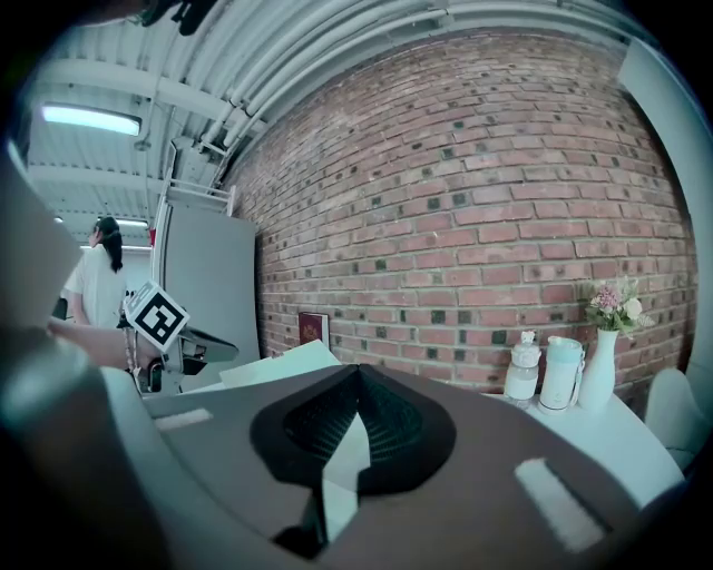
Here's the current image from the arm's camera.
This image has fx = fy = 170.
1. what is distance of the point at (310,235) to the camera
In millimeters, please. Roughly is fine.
750 millimetres
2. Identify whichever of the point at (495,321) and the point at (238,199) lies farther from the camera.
the point at (238,199)
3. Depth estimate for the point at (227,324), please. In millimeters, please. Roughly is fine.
775 millimetres
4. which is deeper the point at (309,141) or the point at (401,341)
the point at (309,141)
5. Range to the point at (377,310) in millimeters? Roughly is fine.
578 millimetres
